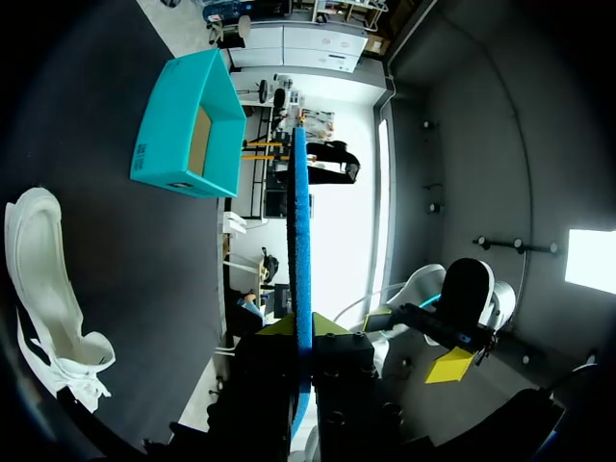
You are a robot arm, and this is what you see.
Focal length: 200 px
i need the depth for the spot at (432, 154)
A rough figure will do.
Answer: 2.7 meters
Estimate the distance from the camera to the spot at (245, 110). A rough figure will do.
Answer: 2.8 meters
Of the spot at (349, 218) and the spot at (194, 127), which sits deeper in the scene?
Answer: the spot at (349, 218)
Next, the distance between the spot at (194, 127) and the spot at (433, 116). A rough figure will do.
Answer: 3.5 meters
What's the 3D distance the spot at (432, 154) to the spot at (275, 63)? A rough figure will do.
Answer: 2.8 meters
